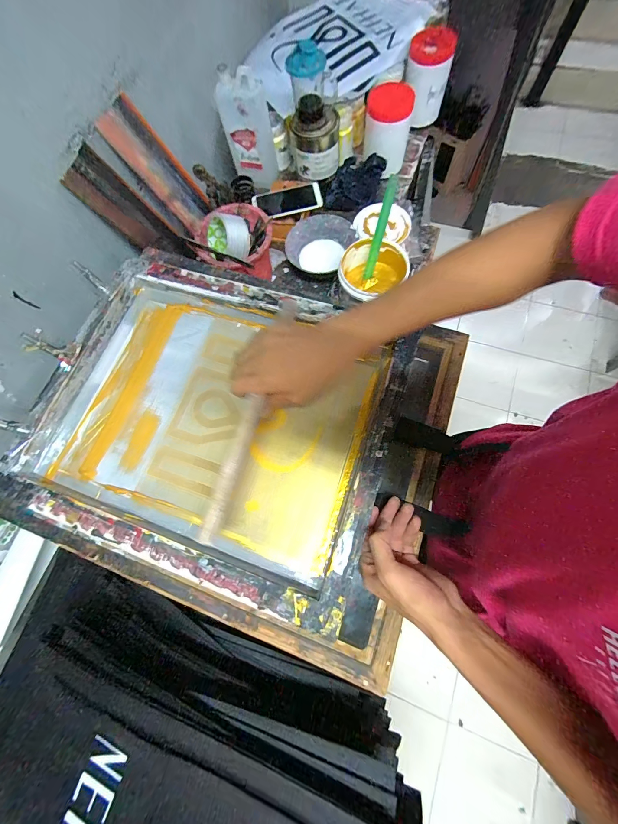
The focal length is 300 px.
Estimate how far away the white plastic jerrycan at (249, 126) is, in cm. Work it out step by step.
Endpoints: (225, 65), (260, 188)
Actual size ≈ 30.0 cm
Size in the image = √((260 − 225)² + (188 − 65)²) = 128 px
Depth = focal length × actual size / size in the image = 300 × 30.0 / 128 = 70.3 cm
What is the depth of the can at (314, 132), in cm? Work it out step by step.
Endpoints: (314, 93), (314, 181)
Actual size ≈ 19.9 cm
Size in the image = 181 − 93 = 88 px
Depth = focal length × actual size / size in the image = 300 × 19.9 / 88 = 67.8 cm
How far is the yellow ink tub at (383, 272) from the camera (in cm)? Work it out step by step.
Endpoints: (338, 270), (409, 270)
Actual size ≈ 14.0 cm
Size in the image = 409 − 338 = 71 px
Depth = focal length × actual size / size in the image = 300 × 14.0 / 71 = 59.2 cm
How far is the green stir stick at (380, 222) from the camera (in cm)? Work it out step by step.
Endpoints: (395, 175), (365, 282)
Actual size ≈ 20.9 cm
Size in the image = √((395 − 365)² + (282 − 175)²) = 111 px
Depth = focal length × actual size / size in the image = 300 × 20.9 / 111 = 56.5 cm
